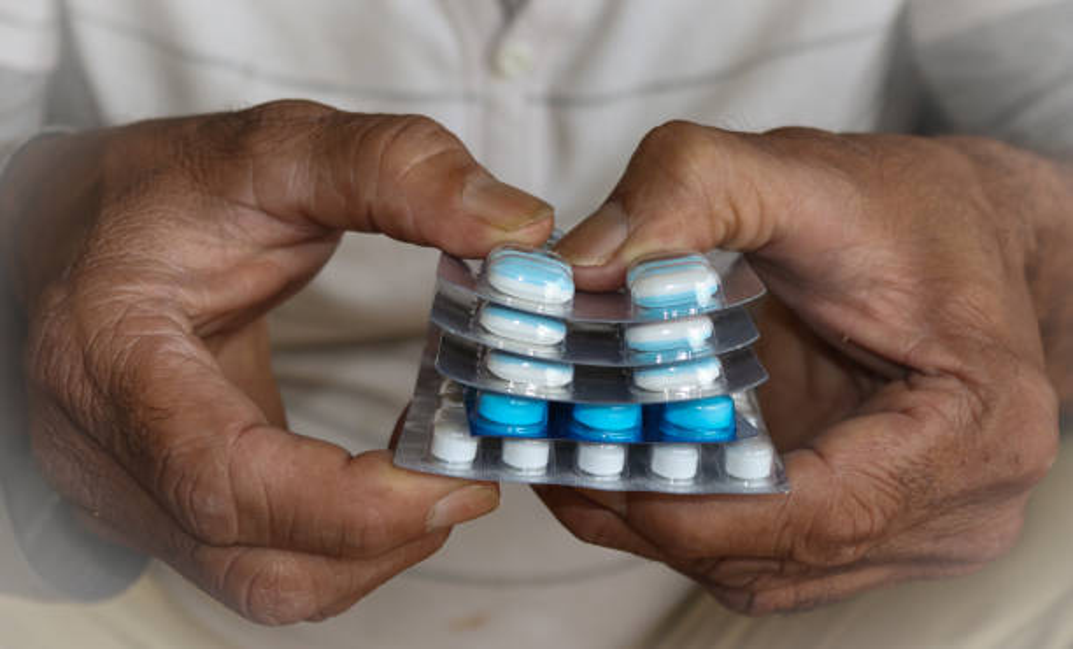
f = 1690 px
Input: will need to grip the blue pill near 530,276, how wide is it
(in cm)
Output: Looks like 1.0 centimetres.
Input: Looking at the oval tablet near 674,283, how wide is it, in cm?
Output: Approximately 1.0 centimetres.
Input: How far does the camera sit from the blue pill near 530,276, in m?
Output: Estimated at 0.361 metres.
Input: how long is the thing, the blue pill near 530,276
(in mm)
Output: Roughly 19 millimetres at its longest.
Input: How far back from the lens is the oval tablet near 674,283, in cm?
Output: It's roughly 36.5 centimetres from the lens.
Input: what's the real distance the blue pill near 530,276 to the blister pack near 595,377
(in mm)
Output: The distance is about 30 millimetres.
